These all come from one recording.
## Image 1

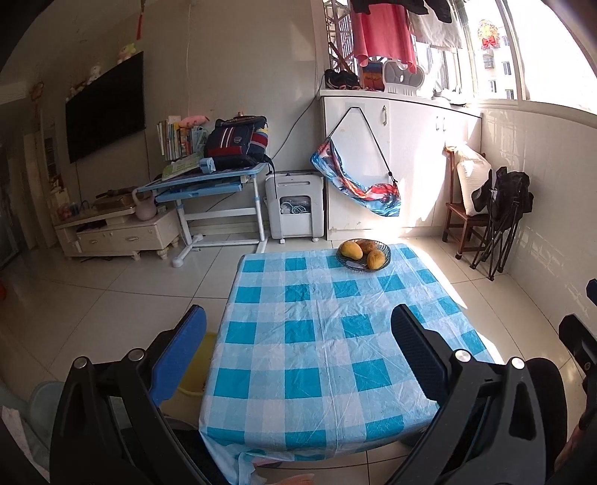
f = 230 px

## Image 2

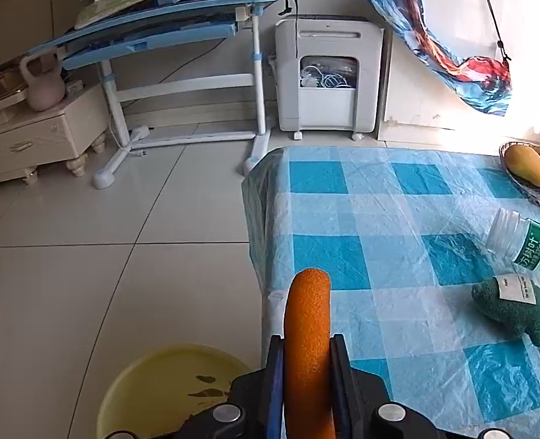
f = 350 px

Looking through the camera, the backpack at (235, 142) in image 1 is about 109 centimetres away.
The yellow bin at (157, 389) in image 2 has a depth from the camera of 42 centimetres.
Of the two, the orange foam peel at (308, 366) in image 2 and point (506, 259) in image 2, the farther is point (506, 259) in image 2.
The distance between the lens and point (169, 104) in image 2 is 148 centimetres.
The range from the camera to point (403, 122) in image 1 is 117 centimetres.
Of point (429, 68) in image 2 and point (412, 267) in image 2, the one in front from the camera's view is point (412, 267) in image 2.
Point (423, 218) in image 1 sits 148 centimetres from the camera.
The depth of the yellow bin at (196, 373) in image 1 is 60 centimetres.
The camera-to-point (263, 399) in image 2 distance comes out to 8 centimetres.
